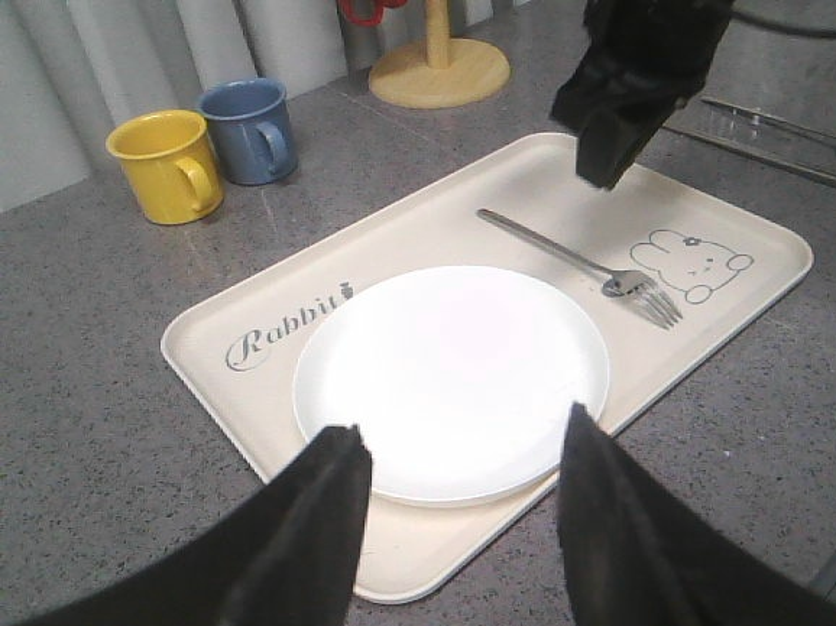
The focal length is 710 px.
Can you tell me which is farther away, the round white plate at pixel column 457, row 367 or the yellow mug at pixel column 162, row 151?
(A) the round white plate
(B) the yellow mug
(B)
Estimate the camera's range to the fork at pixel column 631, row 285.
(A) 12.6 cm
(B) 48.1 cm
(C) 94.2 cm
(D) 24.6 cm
(B)
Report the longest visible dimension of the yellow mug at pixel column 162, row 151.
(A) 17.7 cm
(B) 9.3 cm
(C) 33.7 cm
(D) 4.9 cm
(B)
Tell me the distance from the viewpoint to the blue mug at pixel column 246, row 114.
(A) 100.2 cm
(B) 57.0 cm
(B)
